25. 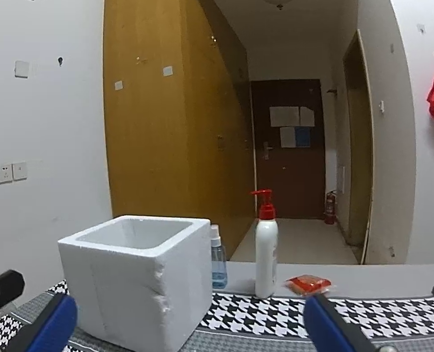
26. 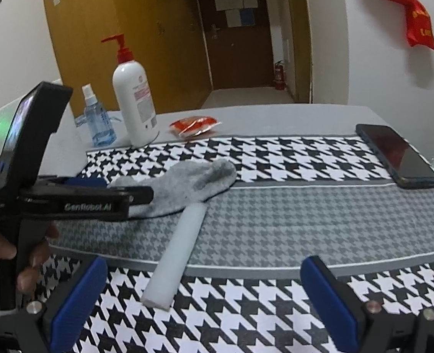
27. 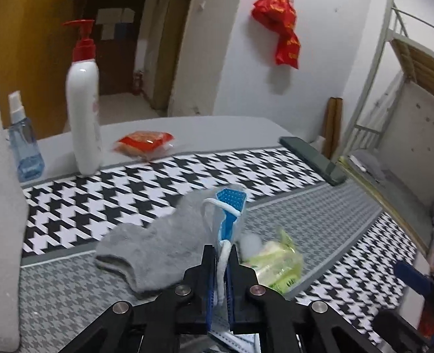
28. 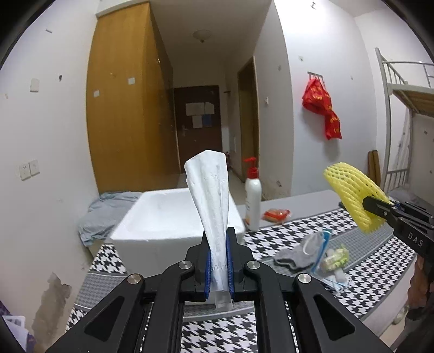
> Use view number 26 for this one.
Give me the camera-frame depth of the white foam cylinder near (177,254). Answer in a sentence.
The estimated depth of the white foam cylinder near (177,254) from the camera is 18.0 cm.
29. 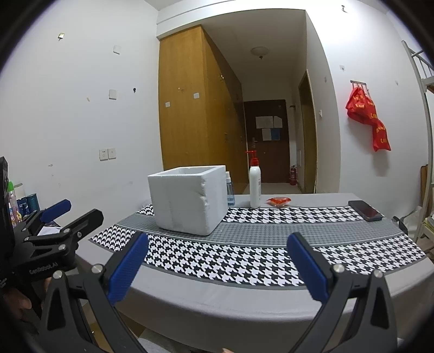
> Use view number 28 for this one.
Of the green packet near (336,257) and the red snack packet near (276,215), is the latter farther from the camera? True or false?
true
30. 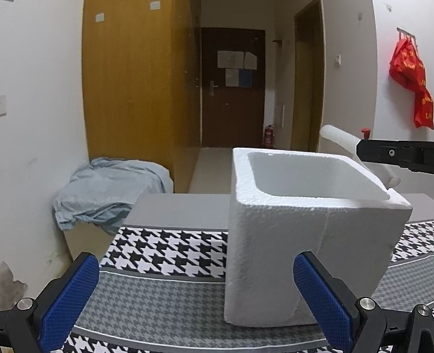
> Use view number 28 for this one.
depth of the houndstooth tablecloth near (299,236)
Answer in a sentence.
From where the picture was taken, the houndstooth tablecloth near (299,236) is about 40.9 cm away.
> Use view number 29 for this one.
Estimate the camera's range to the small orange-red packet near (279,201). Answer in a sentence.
From where the picture was taken, the small orange-red packet near (279,201) is about 56.4 cm away.
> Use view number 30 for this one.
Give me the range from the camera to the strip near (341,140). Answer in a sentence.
The camera's distance to the strip near (341,140) comes out to 21.0 cm.
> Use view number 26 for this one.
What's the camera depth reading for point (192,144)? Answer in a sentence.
Along the camera's viewing axis, point (192,144) is 37.0 cm out.
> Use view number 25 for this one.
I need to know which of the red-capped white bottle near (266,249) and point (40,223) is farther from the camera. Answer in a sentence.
Of the red-capped white bottle near (266,249) and point (40,223), the one sitting further away is point (40,223).
